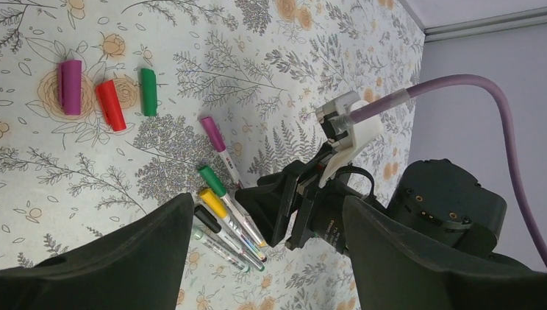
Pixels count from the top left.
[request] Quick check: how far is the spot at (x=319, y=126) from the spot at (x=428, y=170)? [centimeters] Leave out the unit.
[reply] 27.7
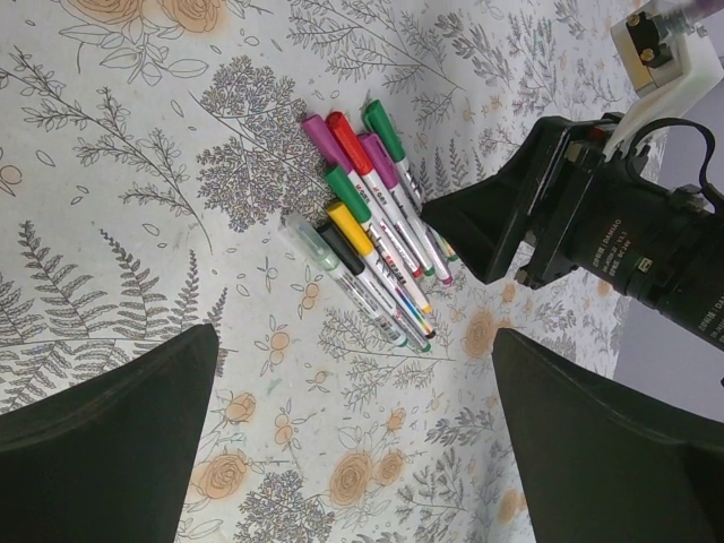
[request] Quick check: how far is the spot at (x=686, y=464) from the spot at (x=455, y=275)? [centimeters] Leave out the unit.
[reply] 34.3
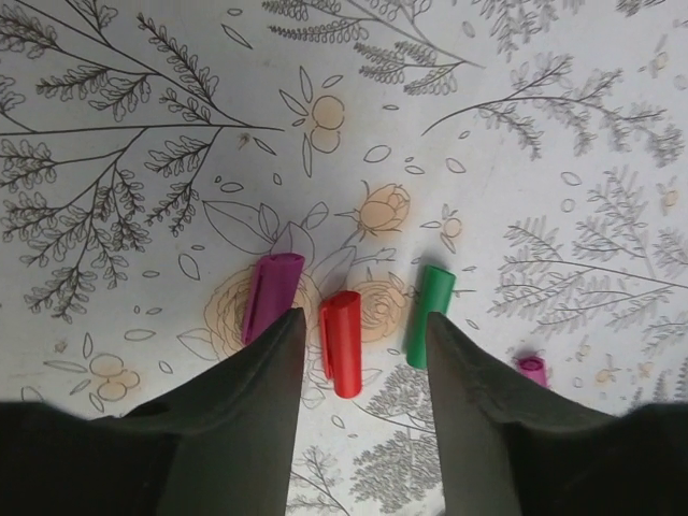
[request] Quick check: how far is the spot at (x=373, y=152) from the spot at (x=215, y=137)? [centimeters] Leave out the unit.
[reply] 5.0
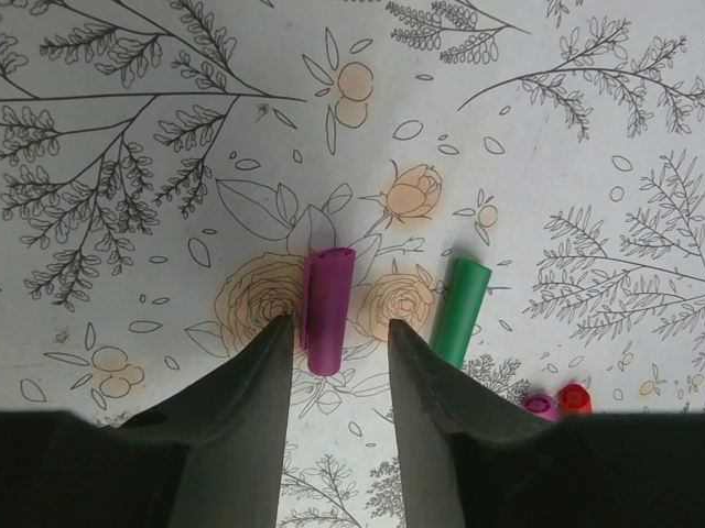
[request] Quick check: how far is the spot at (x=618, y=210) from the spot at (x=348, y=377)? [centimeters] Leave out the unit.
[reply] 11.9
